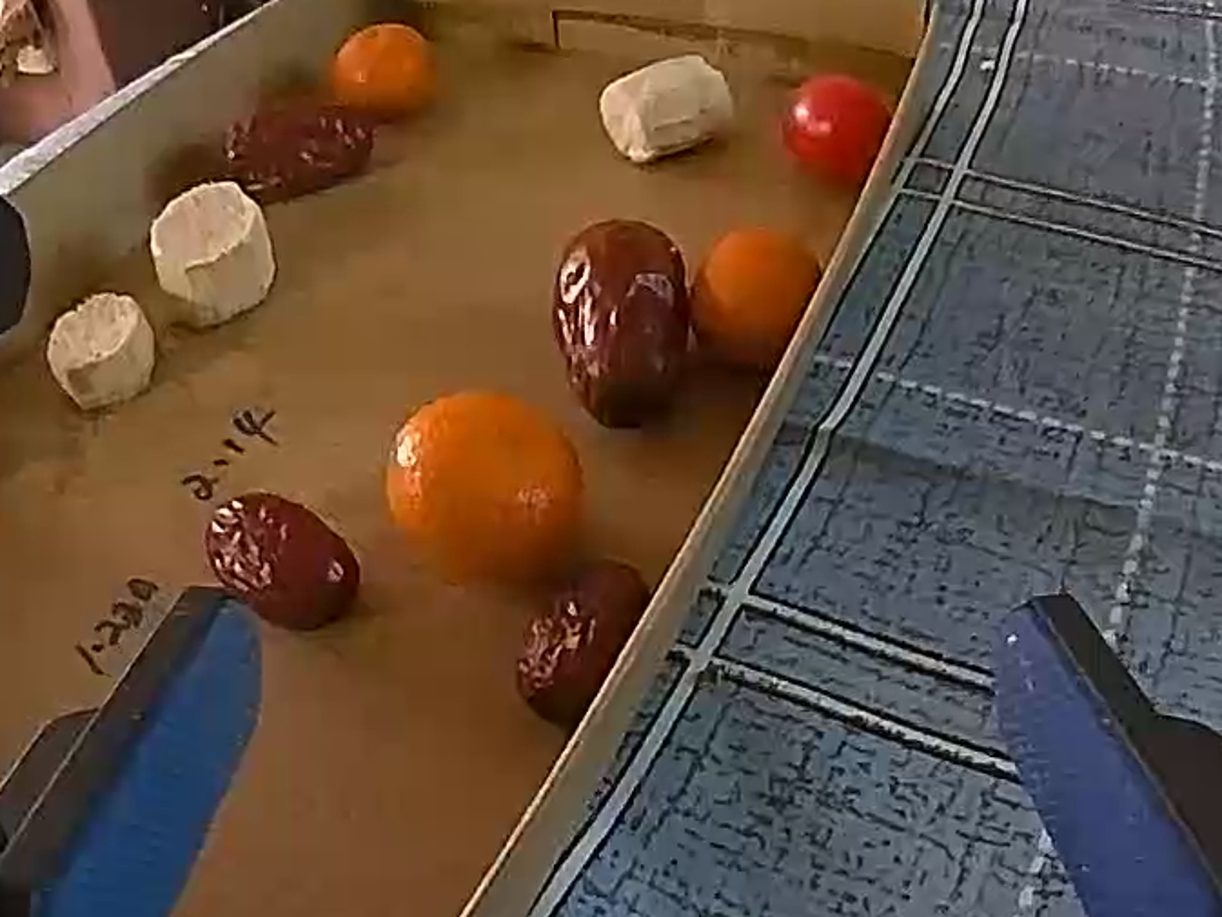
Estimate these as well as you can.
### In a horizontally flipped print of this photo, which half, left or right, should you tell a friend to check for the red date seen at column 284, row 562?
right

### For a viewer looking at a mirror reflection of this photo, which item sits on the right-hand side, the small orange seen at column 756, row 293 or the red date seen at column 284, row 562?
the red date

### Suppose you stand behind the camera facing the same way. Which shoulder, left or right, is the red tomato seen at column 837, row 126 closer to?
right

### Looking from the bottom of the picture upward, is the red tomato seen at column 837, row 126 seen earlier than the small orange seen at column 756, row 293?
no

### After turning the image 90 degrees counterclockwise, is the large date seen at column 625, row 320 above or below the red tomato seen at column 837, row 126?
below

### With y measured downward from the top of the image, whose center has the higher y number, the red date seen at column 284, row 562 or the small orange seen at column 756, row 293?
the red date

